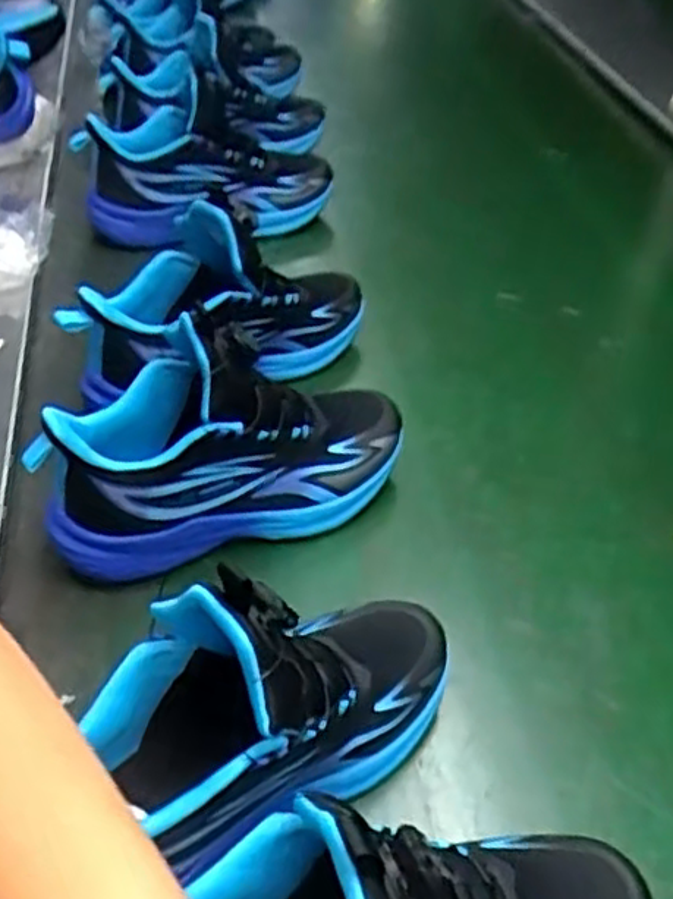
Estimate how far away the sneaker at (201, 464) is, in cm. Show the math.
Edge pixels: (46, 512), (403, 421)
Real size across the view ≈ 24.3 cm
Size in pixels = √((403 − 46)² + (512 − 421)²) = 368 px
Focal length ≈ 890 px
Distance from the camera = focal length × real size ÷ size in pixels = 890 × 24.3 ÷ 368 = 58.8 cm
